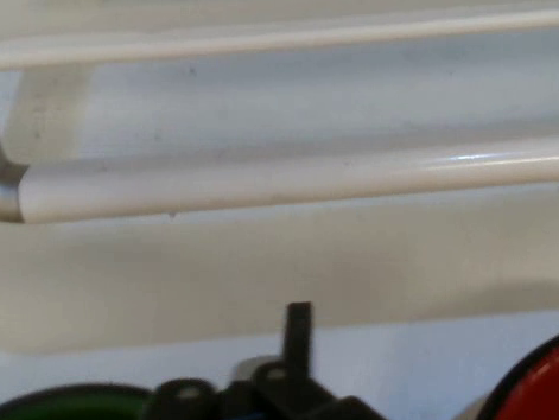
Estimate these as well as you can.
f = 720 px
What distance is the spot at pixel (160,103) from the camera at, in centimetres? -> ~38.0 centimetres
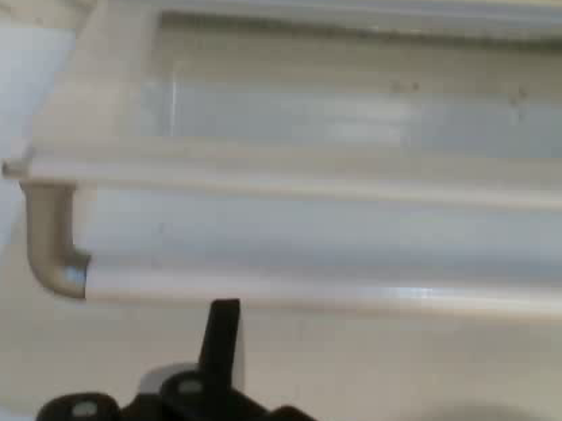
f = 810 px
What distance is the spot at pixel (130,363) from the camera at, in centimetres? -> ~40.6 centimetres
